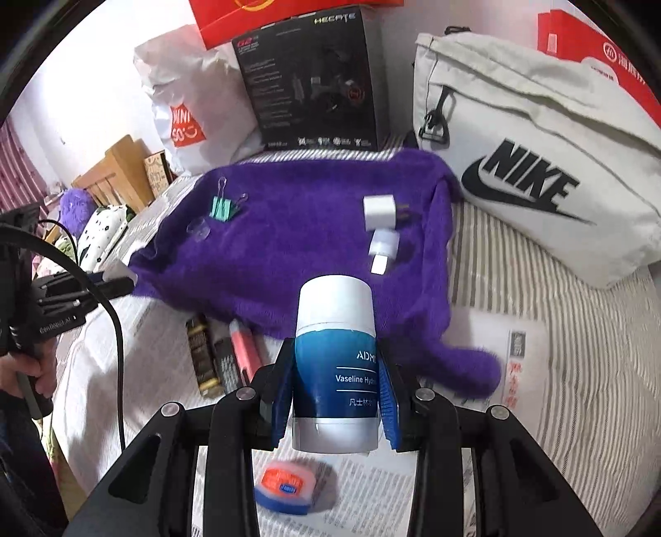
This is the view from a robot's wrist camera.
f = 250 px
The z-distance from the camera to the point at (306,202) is 28.8 centimetres.
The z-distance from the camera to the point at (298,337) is 10.5 centimetres.
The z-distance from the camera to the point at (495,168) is 18.9 centimetres.
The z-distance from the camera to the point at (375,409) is 9.1 centimetres.
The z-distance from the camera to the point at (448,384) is 14.5 centimetres.
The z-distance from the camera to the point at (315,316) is 10.3 centimetres.
